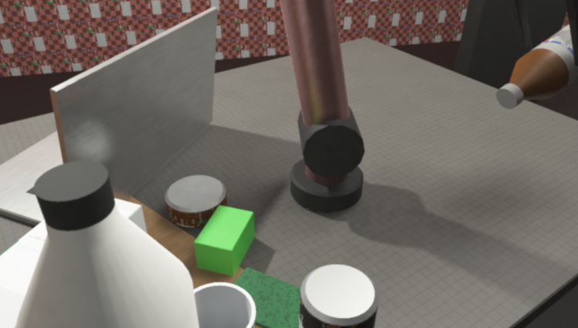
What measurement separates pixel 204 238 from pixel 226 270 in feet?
0.155

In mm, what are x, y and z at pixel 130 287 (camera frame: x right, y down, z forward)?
(-72, 56, 212)

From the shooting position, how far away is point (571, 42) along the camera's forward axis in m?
0.597

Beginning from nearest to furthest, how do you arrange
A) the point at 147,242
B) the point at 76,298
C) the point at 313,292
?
1. the point at 76,298
2. the point at 147,242
3. the point at 313,292

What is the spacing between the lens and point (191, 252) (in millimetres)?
601

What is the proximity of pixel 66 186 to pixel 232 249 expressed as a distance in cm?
36.4

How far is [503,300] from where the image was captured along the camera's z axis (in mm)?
543

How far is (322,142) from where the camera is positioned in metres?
0.614

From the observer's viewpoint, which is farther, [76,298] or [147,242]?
[147,242]

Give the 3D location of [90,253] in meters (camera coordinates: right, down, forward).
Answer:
(-0.087, 0.039, 0.202)

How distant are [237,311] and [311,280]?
7.4cm

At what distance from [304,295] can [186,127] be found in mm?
474

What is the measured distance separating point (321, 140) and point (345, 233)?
13.2 cm

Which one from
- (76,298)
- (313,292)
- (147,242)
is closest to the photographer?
(76,298)

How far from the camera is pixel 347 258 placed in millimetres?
596

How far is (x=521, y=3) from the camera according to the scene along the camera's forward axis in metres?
0.612

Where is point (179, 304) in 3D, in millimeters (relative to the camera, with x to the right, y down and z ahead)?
(-55, 70, 234)

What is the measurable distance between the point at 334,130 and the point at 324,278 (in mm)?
246

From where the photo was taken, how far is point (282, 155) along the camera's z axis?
31.48 inches

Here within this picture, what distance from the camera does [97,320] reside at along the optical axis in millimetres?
205

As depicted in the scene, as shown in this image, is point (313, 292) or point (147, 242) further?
point (313, 292)

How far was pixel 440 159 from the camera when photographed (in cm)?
79.3
